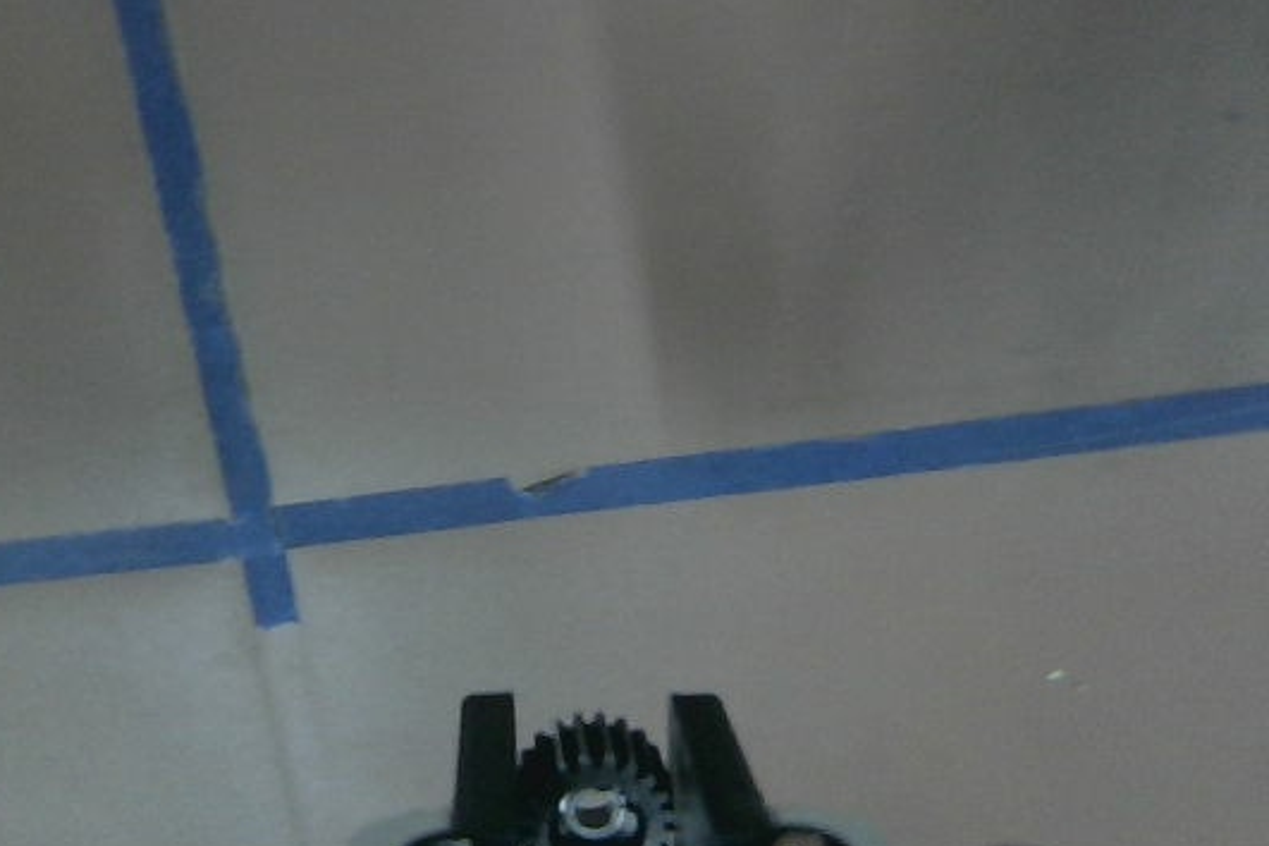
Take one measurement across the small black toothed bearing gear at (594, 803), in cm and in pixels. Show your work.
True span ≈ 1.7 cm
Endpoints: (527, 806), (670, 800)
Span in the image = sqrt((670 - 527)^2 + (806 - 800)^2) = 143 px
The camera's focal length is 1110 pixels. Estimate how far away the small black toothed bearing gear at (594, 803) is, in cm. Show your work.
Distance from the camera = focal length * true span / span in the image = 1110 * 1.7 / 143 = 13.2 cm
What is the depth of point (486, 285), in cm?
22.2
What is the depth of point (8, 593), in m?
0.243
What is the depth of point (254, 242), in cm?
22.1
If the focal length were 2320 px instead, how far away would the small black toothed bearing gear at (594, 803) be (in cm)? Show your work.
Distance from the camera = focal length * true span / span in the image = 2320 * 1.7 / 143 = 27.6 cm
